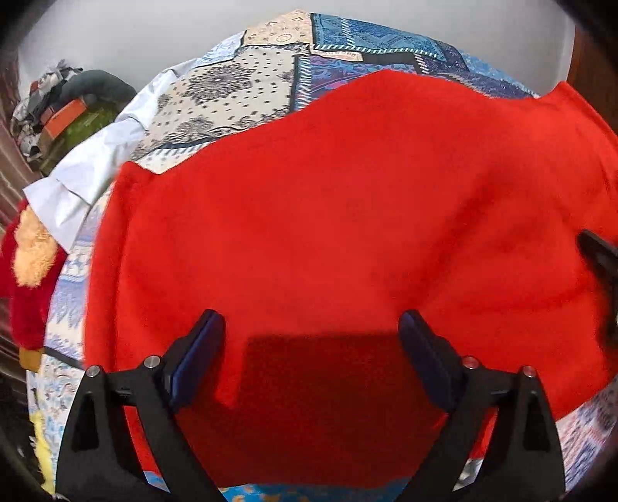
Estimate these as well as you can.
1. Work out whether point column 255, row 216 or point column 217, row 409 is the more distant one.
point column 255, row 216
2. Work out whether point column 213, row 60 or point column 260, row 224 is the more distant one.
point column 213, row 60
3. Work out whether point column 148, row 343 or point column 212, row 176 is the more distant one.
point column 212, row 176
